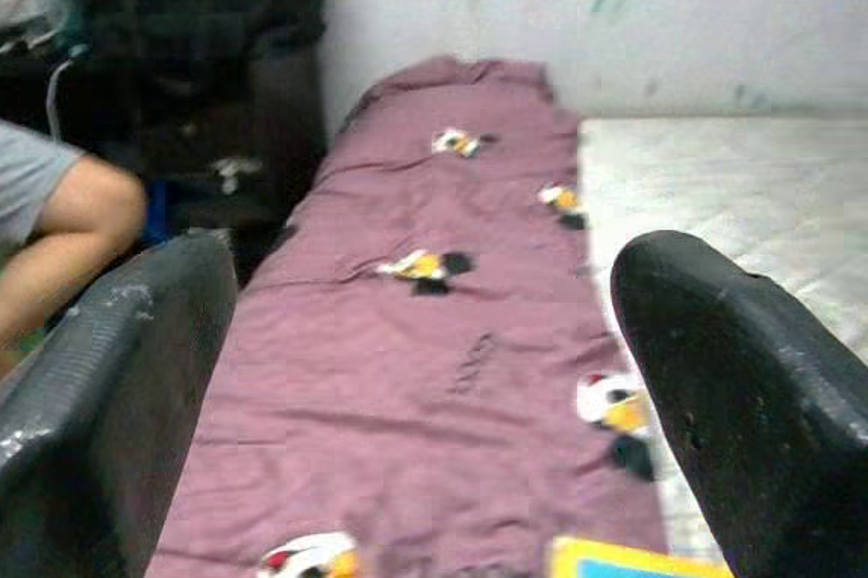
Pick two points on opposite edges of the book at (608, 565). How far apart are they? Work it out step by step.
Physical size ~ 11.5 cm
Opposite edges: (552, 565), (711, 565)
Size in the image = 711 - 552 = 159 px
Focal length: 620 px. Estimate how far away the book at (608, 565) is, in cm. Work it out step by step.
Distance = focal length * physical size / size in the image = 620 * 11.5 / 159 = 44.8 cm
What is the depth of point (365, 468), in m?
0.549
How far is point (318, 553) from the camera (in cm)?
47.3
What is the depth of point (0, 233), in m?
0.978
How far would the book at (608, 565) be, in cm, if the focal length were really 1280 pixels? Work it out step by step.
Distance = focal length * physical size / size in the image = 1280 * 11.5 / 159 = 92.6 cm
